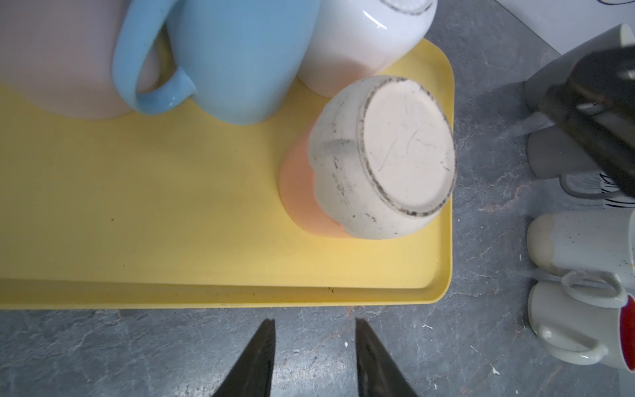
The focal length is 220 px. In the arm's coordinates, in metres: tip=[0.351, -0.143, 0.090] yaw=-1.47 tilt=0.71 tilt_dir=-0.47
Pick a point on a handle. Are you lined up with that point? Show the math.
Handle: at (146, 15)
Where the gripper would land if lowered vertically: (267, 287)
Offset right in the image ≈ -0.067 m
Offset up in the image ≈ 0.118 m
Image right, in the arm's axes = (cos(yaw), sin(yaw)) = (cos(-1.47), sin(-1.47)) = (0.101, -0.995)
Image up, in the arm's axes = (-sin(yaw), cos(yaw)) = (0.995, 0.101)
Move = offset right × image right + offset up × image up = -0.067 × (0.101, -0.995) + 0.118 × (0.995, 0.101) = (0.111, 0.079) m
New position = tip + move = (0.351, -0.143) + (0.111, 0.079) = (0.462, -0.064) m
Distance to move = √(0.111² + 0.079²) = 0.136 m
Lined up (within 0.02 m)? 0.136 ≥ 0.02, so no
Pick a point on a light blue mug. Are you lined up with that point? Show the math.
Light blue mug: at (239, 43)
Where the gripper would land if lowered vertically: (267, 287)
Offset right in the image ≈ -0.033 m
Offset up in the image ≈ 0.120 m
Image right, in the arm's axes = (cos(yaw), sin(yaw)) = (cos(-1.47), sin(-1.47)) = (0.101, -0.995)
Image up, in the arm's axes = (-sin(yaw), cos(yaw)) = (0.995, 0.101)
Move = offset right × image right + offset up × image up = -0.033 × (0.101, -0.995) + 0.120 × (0.995, 0.101) = (0.116, 0.045) m
New position = tip + move = (0.351, -0.143) + (0.116, 0.045) = (0.467, -0.098) m
Distance to move = √(0.116² + 0.045²) = 0.124 m
Lined up (within 0.02 m)? 0.124 ≥ 0.02, so no
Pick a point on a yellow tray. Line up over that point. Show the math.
Yellow tray: at (144, 217)
Where the gripper would land if lowered vertically: (267, 287)
Offset right in the image ≈ -0.079 m
Offset up in the image ≈ 0.047 m
Image right, in the arm's axes = (cos(yaw), sin(yaw)) = (cos(-1.47), sin(-1.47)) = (0.101, -0.995)
Image up, in the arm's axes = (-sin(yaw), cos(yaw)) = (0.995, 0.101)
Move = offset right × image right + offset up × image up = -0.079 × (0.101, -0.995) + 0.047 × (0.995, 0.101) = (0.039, 0.083) m
New position = tip + move = (0.351, -0.143) + (0.039, 0.083) = (0.390, -0.060) m
Distance to move = √(0.039² + 0.083²) = 0.092 m
Already lined up (within 0.02 m)? 0.092 ≥ 0.02, so no
